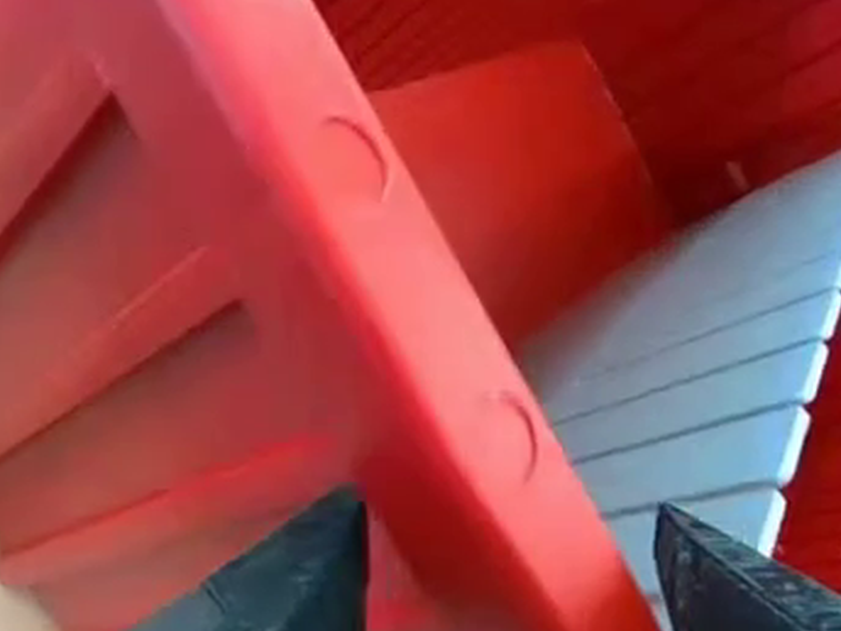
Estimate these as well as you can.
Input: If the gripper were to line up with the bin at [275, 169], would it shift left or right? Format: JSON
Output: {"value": "left"}
